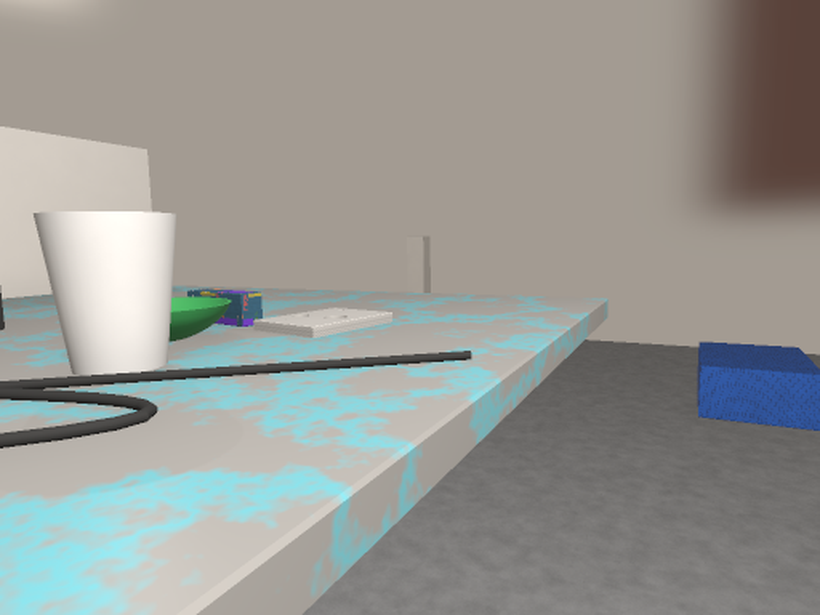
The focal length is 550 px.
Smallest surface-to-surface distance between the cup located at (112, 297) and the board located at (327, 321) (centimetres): 12
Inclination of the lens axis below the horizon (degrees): 7
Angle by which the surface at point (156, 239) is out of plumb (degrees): 7
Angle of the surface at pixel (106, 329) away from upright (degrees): 7
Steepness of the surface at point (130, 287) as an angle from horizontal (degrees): 83
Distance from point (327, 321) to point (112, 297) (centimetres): 21
